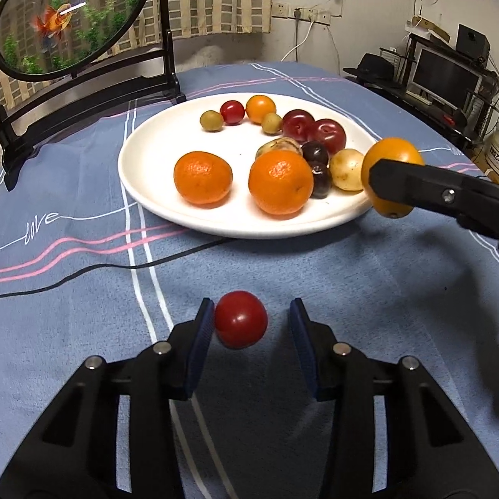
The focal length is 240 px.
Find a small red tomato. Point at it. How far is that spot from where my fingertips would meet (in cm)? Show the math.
Where the fingertips would meet: pixel (250, 305), depth ≈ 13.1 cm
Small red tomato: pixel (240, 319), depth ≈ 11.7 cm
Forward = object depth - fingertip depth = 11.7 - 13.1 = -1.4 cm
Right of the fingertips ≈ -0.5 cm
Down from the fingertips ≈ 0.4 cm
Total distance = sqrt(forward^2 + right^2 + down^2) = sqrt((-1.4)^2 + (-0.5)^2 + 0.4^2) = 1.5 cm
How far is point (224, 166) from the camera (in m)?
0.162
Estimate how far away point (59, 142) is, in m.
0.285
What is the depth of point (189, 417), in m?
0.098
